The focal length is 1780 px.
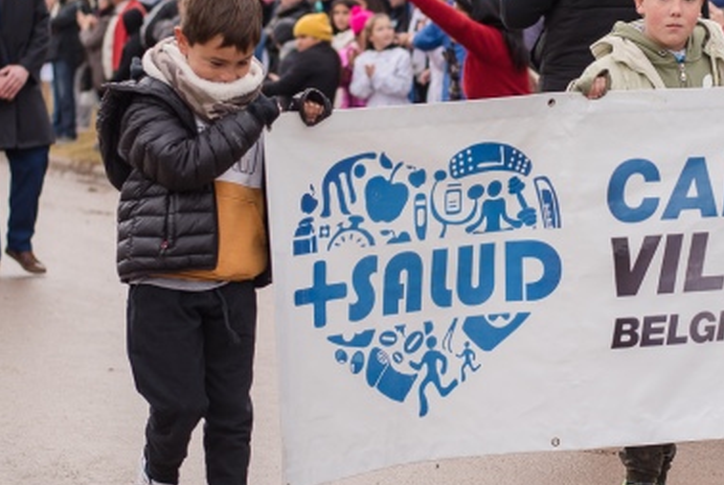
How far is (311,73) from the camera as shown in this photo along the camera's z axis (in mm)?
13163

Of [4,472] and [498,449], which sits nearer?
[498,449]

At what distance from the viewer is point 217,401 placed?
5500 mm

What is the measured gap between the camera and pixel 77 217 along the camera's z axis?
15.6m

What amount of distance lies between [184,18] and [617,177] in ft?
4.84

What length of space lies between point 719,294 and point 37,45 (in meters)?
6.83

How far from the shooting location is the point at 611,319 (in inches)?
224

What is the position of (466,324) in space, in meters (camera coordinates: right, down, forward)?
(0.33, 0.26, 5.61)

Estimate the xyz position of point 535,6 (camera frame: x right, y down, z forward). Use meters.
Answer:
(0.69, -0.95, 7.11)

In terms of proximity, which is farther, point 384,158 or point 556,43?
point 556,43

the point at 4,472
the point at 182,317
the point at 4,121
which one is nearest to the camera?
the point at 182,317

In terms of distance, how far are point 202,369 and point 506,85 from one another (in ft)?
12.9

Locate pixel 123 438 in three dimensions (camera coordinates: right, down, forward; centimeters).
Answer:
(-95, 78, 727)

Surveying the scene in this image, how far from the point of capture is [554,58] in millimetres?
7227

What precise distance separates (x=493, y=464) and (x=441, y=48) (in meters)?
8.06

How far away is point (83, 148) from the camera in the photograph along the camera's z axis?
75.1ft

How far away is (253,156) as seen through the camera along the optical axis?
546 centimetres

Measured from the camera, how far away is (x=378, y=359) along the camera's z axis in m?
5.52

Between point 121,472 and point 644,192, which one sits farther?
point 121,472

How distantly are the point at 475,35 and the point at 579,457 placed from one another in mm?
2439

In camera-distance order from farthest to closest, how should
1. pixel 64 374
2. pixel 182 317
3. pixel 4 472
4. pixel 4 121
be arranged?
pixel 4 121
pixel 64 374
pixel 4 472
pixel 182 317

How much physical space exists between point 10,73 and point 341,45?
5054 millimetres

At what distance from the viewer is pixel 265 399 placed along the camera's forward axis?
26.7 ft
